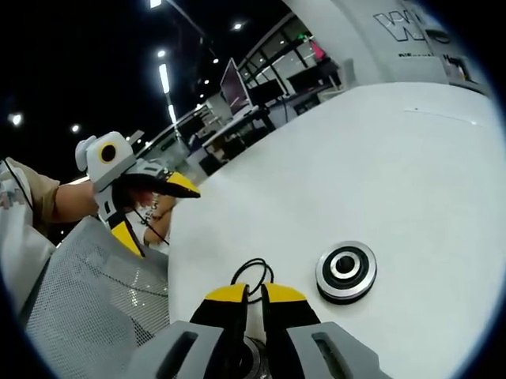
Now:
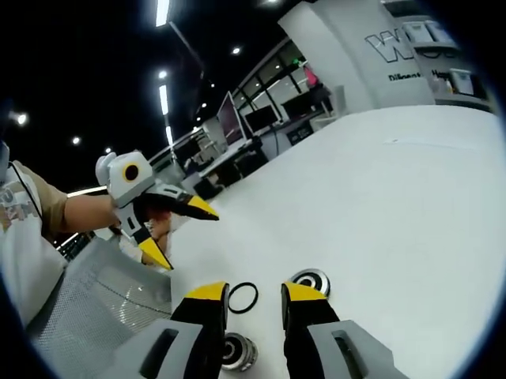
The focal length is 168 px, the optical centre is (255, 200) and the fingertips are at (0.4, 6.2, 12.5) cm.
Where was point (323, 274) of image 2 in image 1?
[367, 248]
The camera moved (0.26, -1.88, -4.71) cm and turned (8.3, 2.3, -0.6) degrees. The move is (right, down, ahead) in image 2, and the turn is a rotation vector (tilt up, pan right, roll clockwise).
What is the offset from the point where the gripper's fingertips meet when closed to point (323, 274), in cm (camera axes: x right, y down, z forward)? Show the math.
Match in image 1: (367, 248)
Lens distortion: too large to triangulate
Estimated depth ≈ 13.6 cm
Right of the camera ≈ 6.4 cm
Down from the camera ≈ 6.9 cm
From the fingertips = (right, down, depth) − fingertips = (6.4, 6.9, 13.6) − (0.4, 6.2, 12.5) = (6.0, 0.7, 1.1) cm
Would closing now pinch that exact spot? no
